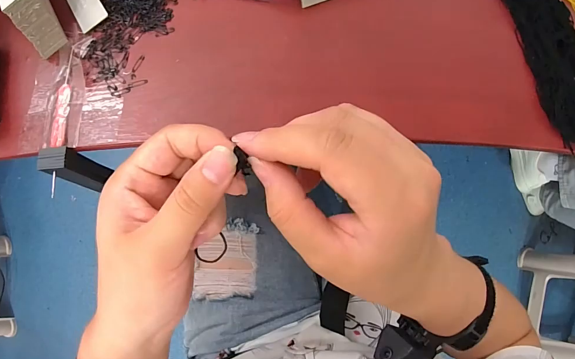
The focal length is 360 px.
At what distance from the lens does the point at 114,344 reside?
16.1cm

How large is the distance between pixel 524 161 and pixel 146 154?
1122 mm

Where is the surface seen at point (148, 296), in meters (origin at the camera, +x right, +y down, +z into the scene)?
(-0.063, 0.054, 0.150)

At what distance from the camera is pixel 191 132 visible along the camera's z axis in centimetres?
16.4

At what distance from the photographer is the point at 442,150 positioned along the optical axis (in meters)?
1.160

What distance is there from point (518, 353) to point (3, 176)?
1.533 metres

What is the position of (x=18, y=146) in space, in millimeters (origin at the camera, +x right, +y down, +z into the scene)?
(-262, -39, 281)

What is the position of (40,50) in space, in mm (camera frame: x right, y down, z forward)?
(-247, -141, 288)

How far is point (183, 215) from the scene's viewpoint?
14.8 cm

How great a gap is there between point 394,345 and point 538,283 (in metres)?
1.073

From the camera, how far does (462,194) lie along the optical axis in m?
1.140

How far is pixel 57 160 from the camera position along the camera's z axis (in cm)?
26.7

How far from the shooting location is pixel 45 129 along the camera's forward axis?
0.285m

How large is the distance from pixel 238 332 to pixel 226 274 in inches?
2.92

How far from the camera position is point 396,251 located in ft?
0.456

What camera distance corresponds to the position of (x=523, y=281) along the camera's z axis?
3.576 ft
